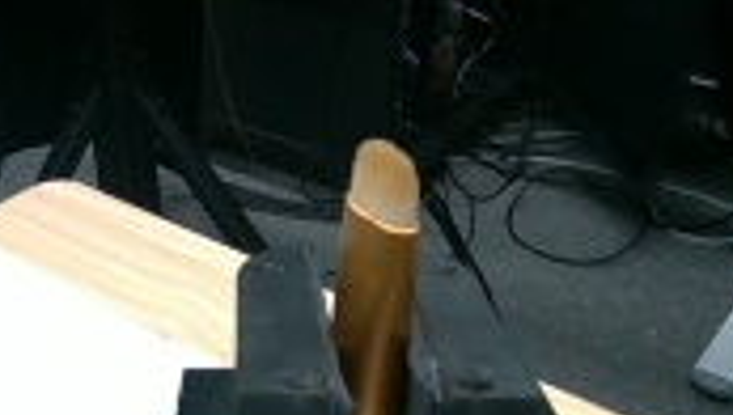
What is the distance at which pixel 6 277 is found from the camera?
488 mm

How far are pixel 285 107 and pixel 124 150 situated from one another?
312 millimetres

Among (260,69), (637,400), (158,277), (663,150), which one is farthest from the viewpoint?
(663,150)

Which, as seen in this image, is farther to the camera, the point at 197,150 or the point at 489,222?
the point at 489,222

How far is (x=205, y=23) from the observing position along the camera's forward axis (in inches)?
62.60

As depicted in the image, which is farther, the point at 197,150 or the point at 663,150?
the point at 663,150

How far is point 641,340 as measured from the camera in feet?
4.976

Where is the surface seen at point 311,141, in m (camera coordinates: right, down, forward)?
(-0.108, -0.122, 1.743)

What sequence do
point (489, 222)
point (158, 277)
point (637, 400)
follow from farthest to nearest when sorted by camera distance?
1. point (489, 222)
2. point (637, 400)
3. point (158, 277)

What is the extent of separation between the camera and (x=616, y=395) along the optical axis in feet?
4.606

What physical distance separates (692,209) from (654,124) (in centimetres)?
21.8

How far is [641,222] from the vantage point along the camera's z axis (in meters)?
1.825

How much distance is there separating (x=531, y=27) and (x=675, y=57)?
32.5 centimetres

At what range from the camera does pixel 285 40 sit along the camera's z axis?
1.639 meters

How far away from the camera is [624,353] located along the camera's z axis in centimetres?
148.8

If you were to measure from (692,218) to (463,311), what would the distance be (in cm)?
185.1

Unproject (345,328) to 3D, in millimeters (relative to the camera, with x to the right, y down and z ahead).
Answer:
(-2, 12, 92)

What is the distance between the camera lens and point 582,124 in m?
2.038

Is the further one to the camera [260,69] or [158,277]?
[260,69]

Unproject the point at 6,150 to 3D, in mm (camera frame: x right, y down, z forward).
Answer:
(-627, -100, 1552)

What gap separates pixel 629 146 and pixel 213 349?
5.514 ft

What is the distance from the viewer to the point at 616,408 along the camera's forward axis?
1.380 meters

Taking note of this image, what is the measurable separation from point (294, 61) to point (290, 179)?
28.4 cm
